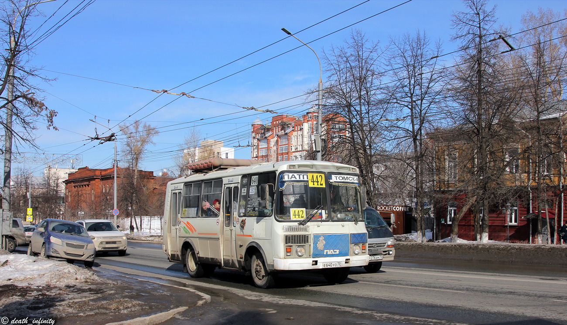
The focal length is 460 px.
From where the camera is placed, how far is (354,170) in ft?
37.4

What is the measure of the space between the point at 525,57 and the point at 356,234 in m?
22.9

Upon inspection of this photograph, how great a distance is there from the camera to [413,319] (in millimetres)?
7176

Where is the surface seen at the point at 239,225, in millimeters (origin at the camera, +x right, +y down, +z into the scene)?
(-1090, 1556, 11539)

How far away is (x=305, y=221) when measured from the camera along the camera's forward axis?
10195 mm

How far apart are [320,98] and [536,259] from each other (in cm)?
1120

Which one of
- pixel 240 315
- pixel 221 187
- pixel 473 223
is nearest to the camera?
pixel 240 315

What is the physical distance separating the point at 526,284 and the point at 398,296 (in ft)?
11.7

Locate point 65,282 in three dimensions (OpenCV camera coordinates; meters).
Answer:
(-4.93, 2.72, 10.48)

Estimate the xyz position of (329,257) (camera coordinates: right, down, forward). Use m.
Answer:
(1.02, 2.13, 10.41)

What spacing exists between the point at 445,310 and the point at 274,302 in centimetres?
322

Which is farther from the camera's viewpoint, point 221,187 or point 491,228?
point 491,228

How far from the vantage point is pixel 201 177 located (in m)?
13.8

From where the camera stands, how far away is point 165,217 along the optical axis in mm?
15734

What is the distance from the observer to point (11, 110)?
15945 mm

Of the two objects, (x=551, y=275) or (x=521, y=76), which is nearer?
(x=551, y=275)

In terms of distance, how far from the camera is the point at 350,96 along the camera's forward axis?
29.5 meters

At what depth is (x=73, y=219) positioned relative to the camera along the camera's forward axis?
68375mm

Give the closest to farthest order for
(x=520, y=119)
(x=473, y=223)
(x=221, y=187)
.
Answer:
1. (x=221, y=187)
2. (x=520, y=119)
3. (x=473, y=223)

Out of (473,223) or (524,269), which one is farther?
(473,223)

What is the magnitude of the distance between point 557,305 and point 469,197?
19064 mm

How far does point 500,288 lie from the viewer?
10.2 meters

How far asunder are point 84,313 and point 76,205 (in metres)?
74.9
